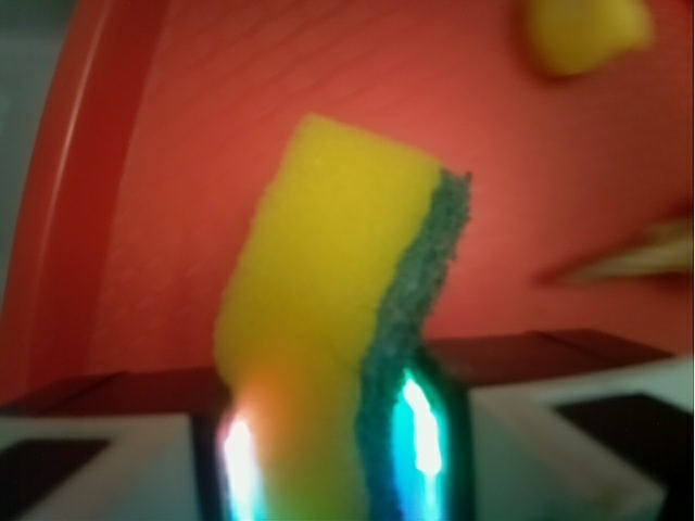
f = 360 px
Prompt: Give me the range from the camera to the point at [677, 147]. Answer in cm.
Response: 9.9

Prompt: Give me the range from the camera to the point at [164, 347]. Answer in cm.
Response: 9.4

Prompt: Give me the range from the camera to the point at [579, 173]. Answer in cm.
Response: 9.7

